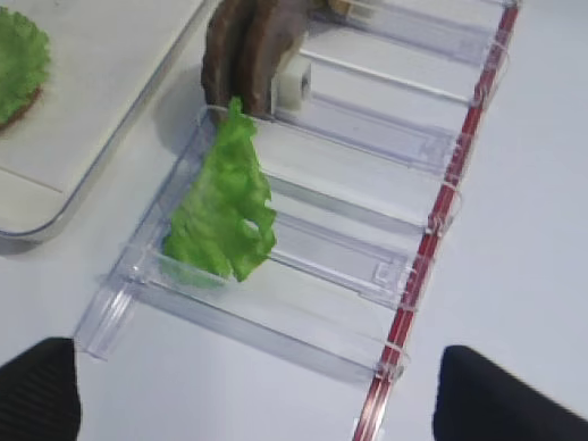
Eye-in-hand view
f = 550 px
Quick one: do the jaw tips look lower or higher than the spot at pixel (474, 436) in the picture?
Higher
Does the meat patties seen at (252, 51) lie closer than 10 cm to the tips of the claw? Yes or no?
No
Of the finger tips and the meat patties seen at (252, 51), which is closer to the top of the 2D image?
The meat patties seen at (252, 51)
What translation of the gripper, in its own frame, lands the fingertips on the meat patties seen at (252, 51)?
0.6 cm left / 5.9 cm up / 24.6 cm forward
